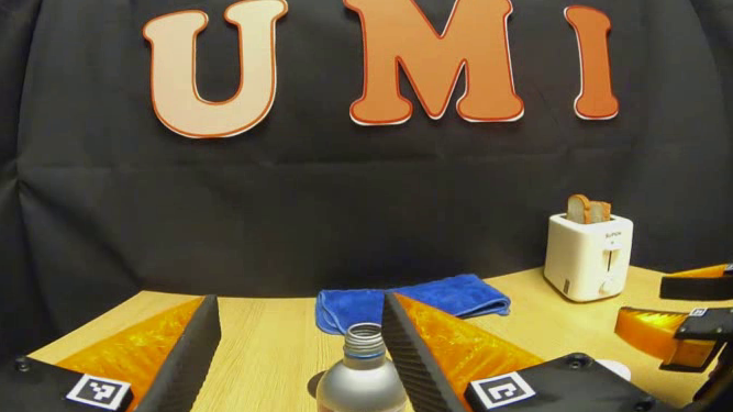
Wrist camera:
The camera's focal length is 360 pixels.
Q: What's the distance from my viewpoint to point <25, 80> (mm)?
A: 443 mm
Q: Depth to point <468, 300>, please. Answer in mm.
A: 592 mm
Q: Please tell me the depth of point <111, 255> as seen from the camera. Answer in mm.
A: 588 mm
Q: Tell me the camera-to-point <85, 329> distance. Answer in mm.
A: 418 mm
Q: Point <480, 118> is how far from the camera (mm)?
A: 646 mm
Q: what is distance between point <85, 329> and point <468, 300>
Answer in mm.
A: 657 mm
